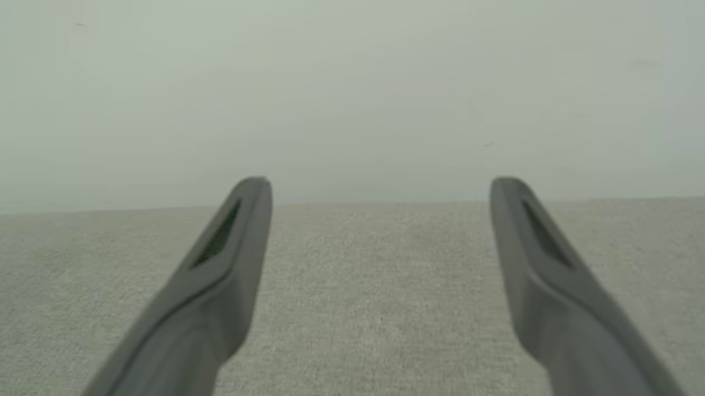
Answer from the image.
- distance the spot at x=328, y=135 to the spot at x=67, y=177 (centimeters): 39
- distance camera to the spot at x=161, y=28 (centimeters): 66
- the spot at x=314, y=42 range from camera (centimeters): 63
